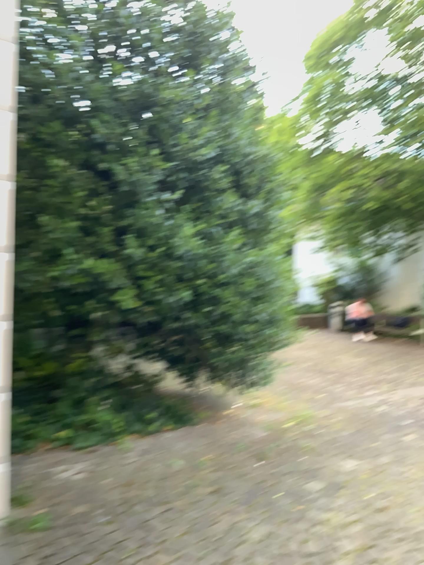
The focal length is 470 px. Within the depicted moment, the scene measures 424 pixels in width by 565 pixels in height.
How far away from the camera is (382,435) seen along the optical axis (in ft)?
14.5

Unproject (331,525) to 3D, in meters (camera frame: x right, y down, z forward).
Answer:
(0.68, 1.40, 2.66)

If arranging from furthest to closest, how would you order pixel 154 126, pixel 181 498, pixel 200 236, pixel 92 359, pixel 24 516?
pixel 92 359 → pixel 200 236 → pixel 154 126 → pixel 181 498 → pixel 24 516

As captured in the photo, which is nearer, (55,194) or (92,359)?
(55,194)

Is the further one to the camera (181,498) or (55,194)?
(55,194)

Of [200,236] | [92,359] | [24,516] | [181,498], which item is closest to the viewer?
[24,516]

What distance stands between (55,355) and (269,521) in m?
2.47

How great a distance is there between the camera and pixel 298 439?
4.17m

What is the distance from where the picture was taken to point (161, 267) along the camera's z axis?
11.9 feet

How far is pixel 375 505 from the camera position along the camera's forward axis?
297cm

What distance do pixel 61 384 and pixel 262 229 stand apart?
229 centimetres

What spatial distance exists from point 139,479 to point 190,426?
1.27 m

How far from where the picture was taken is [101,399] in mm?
4422

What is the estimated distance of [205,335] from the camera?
3984mm

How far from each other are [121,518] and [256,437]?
1.80m

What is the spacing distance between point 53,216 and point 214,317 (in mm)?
1528

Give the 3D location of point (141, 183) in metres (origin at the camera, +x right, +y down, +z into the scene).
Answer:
(-0.48, -0.64, 3.28)

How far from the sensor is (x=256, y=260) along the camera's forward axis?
13.2 ft

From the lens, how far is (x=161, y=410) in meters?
4.55

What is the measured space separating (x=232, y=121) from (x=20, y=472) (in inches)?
118

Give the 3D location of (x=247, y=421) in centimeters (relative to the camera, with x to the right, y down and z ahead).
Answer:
(35, 142, 461)

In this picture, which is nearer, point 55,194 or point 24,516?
point 24,516

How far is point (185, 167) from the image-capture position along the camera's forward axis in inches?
148
